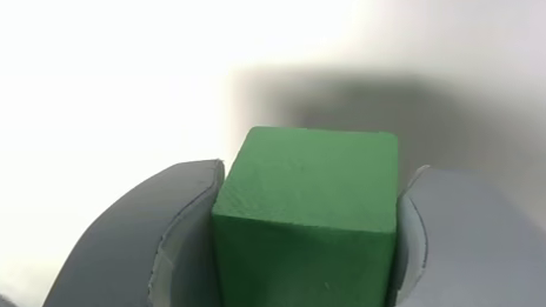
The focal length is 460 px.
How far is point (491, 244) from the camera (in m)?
0.076
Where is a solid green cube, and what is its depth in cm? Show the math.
Location: (305, 232)
Edges: (211, 228), (396, 238)
Span in the image = sqrt((396 - 211)^2 + (238 - 228)^2) = 185 px
Real span ≈ 3.9 cm
Distance from the camera = focal length * real span / span in the image = 460 * 3.9 / 185 = 9.7 cm
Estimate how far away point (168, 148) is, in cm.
23.7
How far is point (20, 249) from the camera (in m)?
0.330
